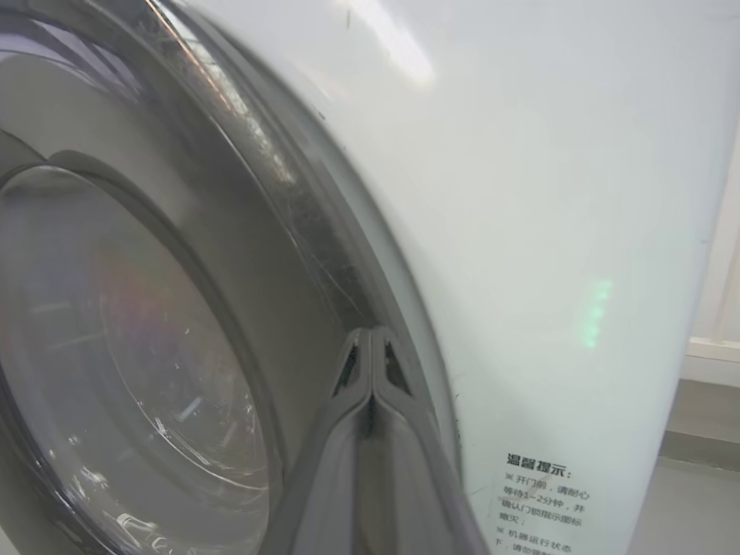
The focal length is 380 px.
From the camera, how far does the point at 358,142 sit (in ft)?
0.405

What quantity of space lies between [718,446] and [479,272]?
104.1 cm

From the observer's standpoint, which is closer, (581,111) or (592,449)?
(581,111)

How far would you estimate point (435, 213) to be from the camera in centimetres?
12.0

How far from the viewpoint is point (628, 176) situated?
9.6 cm

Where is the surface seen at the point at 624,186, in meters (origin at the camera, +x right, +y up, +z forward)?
(0.065, 0.024, 0.097)

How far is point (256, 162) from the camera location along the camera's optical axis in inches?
4.34

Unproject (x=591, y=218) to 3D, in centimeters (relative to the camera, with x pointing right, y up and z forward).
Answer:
(6.0, 1.6, 10.2)

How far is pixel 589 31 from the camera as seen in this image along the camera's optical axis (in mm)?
92

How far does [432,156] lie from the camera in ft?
0.380

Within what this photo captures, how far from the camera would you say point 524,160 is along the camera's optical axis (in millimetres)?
106

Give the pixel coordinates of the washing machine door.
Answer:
[121, 370]

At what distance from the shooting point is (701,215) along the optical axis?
0.093 m

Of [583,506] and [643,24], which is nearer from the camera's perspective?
[643,24]

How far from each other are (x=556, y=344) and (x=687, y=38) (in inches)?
3.28

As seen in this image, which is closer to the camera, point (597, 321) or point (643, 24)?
point (643, 24)

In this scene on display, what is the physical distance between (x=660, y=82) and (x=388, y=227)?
3.09 inches

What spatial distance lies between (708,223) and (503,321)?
0.187ft
